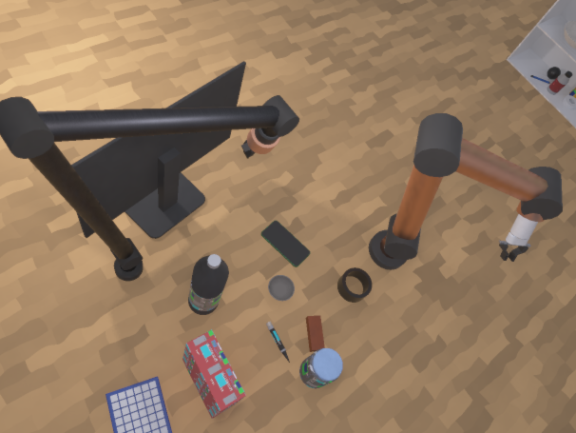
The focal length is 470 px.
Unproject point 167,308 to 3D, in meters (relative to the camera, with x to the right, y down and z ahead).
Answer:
(-0.339, 0.260, 1.324)

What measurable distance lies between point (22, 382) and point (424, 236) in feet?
4.200

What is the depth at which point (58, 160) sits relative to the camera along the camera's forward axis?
74.0 centimetres

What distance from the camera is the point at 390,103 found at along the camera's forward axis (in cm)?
191.0

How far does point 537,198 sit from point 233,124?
85.4 cm

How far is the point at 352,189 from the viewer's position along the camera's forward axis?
65.55 inches

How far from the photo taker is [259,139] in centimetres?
107.6

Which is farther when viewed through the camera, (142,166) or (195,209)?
(195,209)

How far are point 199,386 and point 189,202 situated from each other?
563mm

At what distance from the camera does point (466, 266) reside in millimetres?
1631

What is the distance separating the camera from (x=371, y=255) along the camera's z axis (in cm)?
154.8

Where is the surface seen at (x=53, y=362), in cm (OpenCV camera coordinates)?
(-59.4, 36.9, 119.7)

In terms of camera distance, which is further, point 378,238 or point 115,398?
point 378,238

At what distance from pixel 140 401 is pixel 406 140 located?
1.308 meters

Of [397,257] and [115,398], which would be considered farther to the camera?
[397,257]

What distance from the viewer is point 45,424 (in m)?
1.132

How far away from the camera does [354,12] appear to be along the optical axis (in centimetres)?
211.9
